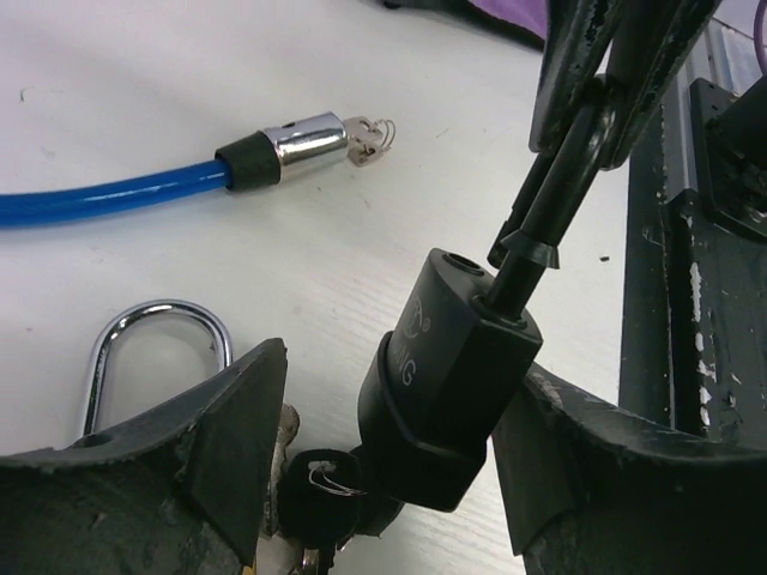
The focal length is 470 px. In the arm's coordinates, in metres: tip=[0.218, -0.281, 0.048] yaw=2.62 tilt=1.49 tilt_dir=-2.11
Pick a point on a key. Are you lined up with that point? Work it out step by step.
Key: at (318, 488)
Spot straight below the gripper: (383, 347)
Offset right in the image ≈ -0.014 m
Offset up in the image ≈ -0.039 m
Image right, in the arm's axes = (cos(yaw), sin(yaw)) = (cos(2.62), sin(2.62)) = (-0.867, 0.498)
Image up, in the arm's axes = (-sin(yaw), cos(yaw)) = (-0.498, -0.867)
Move = offset right × image right + offset up × image up = -0.014 × (-0.867, 0.498) + (-0.039) × (-0.498, -0.867) = (0.032, 0.027) m
Goal = tip + move = (0.218, -0.281) + (0.032, 0.027) = (0.250, -0.254) m
Length of the move = √(0.032² + 0.027²) = 0.042 m
Lined up (within 0.02 m)? 0.042 ≥ 0.02, so no
